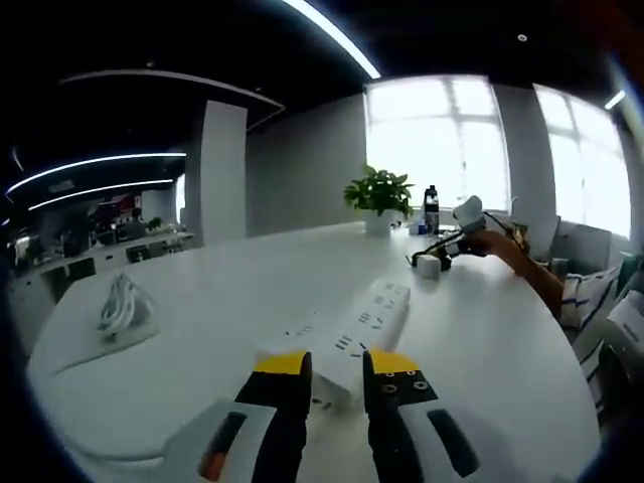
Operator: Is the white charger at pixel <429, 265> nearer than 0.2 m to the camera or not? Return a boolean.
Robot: false
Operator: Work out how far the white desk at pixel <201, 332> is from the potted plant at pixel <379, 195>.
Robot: 0.95 m
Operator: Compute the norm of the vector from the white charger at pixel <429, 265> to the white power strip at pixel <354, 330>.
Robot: 0.26 m
